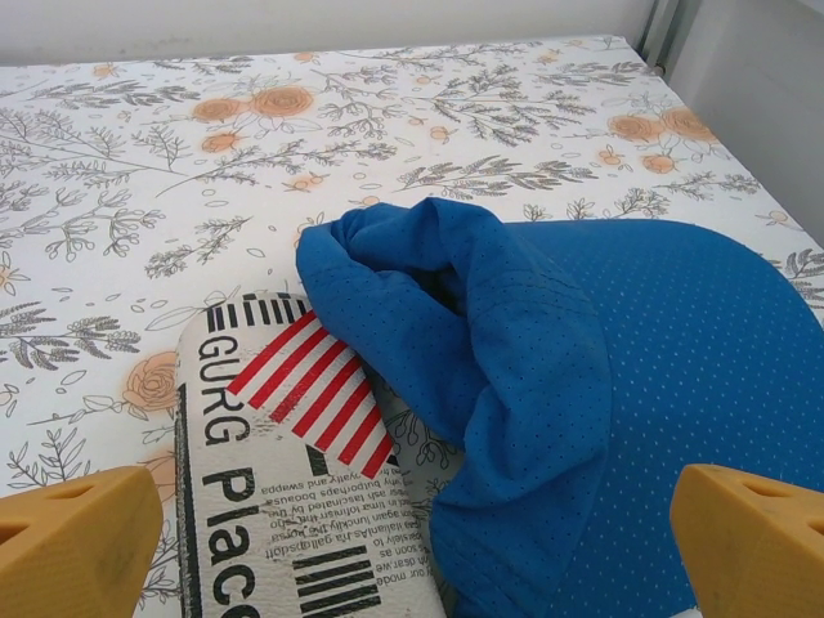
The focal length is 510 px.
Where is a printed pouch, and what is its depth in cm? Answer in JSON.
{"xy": [258, 451], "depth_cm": 14.0}
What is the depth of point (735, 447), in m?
0.147
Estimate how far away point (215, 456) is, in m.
0.137
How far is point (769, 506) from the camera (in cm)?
7.4
